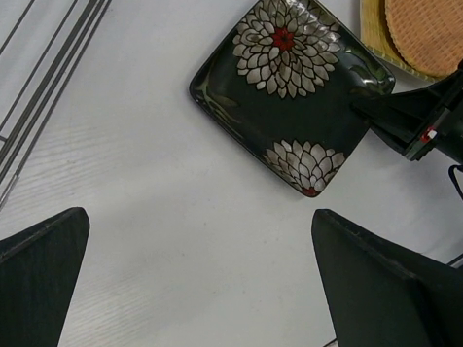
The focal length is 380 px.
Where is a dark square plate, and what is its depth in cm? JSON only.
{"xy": [279, 84], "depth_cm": 42.2}
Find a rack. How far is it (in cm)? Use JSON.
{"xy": [7, 8], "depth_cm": 34.0}
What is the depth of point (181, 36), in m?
0.41
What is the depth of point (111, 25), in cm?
38.1
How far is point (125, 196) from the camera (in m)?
0.37
